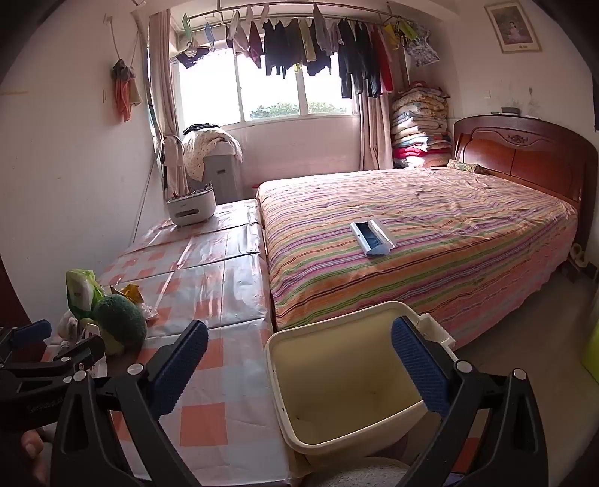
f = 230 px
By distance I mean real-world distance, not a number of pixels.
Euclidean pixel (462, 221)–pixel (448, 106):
95.8 in.
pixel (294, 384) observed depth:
12.5 in.
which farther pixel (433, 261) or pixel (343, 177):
Pixel (343, 177).
